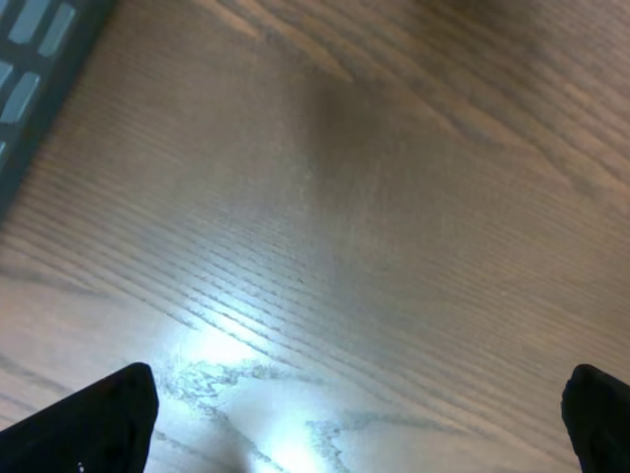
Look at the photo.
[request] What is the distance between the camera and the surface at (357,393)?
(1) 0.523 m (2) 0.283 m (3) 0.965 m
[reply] 2
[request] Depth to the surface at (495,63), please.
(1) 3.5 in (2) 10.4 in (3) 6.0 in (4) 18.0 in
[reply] 2
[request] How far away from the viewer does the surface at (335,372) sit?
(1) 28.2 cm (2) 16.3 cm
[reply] 1
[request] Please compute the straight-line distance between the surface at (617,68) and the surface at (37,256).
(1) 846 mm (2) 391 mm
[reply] 2
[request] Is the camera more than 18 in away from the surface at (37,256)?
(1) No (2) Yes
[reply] 1
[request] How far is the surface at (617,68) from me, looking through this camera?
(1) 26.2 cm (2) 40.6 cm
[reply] 1
